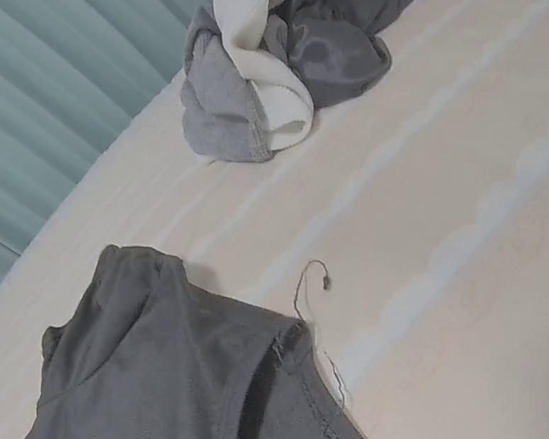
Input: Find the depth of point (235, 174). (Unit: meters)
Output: 0.313 m
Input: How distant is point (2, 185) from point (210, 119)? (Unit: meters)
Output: 1.426 m
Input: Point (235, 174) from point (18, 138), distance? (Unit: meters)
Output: 1.395 m
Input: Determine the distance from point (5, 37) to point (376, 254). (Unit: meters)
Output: 1.588 m
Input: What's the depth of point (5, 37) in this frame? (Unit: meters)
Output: 1.143 m
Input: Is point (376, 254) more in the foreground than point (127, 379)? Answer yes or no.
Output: Yes
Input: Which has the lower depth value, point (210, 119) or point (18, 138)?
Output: Point (210, 119)
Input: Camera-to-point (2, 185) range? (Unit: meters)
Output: 1.298 m
